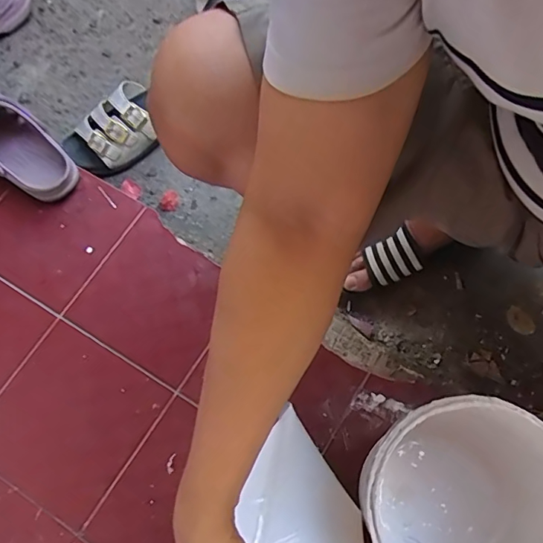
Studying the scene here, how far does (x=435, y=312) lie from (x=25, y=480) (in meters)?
0.59

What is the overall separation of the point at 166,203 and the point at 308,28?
0.53 metres

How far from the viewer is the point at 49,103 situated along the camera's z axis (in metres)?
0.88

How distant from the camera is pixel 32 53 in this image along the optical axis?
3.027 feet

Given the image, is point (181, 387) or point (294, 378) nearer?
point (294, 378)

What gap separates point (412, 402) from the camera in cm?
58.9

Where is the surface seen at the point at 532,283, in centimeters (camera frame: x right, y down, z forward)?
(36.5, 1.9, 64.8)

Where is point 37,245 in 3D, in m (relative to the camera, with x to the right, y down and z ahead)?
(-0.337, -0.033, 0.732)

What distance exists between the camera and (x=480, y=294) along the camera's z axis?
0.67 metres

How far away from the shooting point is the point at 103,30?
0.94 m

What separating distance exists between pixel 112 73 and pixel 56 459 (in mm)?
647

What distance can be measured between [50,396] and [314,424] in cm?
35.4

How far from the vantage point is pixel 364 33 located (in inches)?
10.04

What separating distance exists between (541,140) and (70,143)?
2.357 ft

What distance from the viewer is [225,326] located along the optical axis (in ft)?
1.11

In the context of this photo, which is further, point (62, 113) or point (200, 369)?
point (62, 113)

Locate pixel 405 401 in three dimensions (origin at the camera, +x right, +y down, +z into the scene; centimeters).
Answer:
(17.3, 16.7, 59.1)

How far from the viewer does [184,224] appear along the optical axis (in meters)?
0.76

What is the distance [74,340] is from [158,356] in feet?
0.40

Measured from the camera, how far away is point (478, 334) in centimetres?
64.9

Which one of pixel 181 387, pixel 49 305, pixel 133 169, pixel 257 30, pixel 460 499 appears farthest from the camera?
pixel 133 169

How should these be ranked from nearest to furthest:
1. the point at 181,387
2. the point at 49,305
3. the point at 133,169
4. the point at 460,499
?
the point at 460,499 < the point at 181,387 < the point at 49,305 < the point at 133,169

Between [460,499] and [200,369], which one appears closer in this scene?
[460,499]
